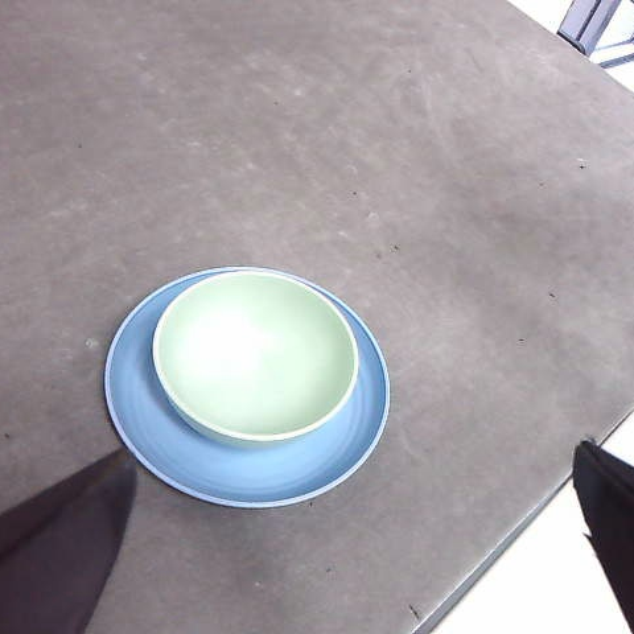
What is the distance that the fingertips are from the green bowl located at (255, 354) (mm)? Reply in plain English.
Estimated at 340 mm.
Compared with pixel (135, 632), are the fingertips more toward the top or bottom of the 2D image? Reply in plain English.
The fingertips are closer to the top edge than pixel (135, 632).
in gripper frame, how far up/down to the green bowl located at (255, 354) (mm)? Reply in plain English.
The up/down move of the end effector in its own frame that lines it up with the green bowl located at (255, 354) is 114 mm down.
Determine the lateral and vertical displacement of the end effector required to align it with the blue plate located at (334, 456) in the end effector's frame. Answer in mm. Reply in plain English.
The gripper should go 17 mm left and 167 mm down.
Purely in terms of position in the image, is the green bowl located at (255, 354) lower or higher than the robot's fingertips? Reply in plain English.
The green bowl located at (255, 354) is higher in the image.
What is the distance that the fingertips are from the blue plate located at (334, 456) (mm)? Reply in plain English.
Estimated at 305 mm.
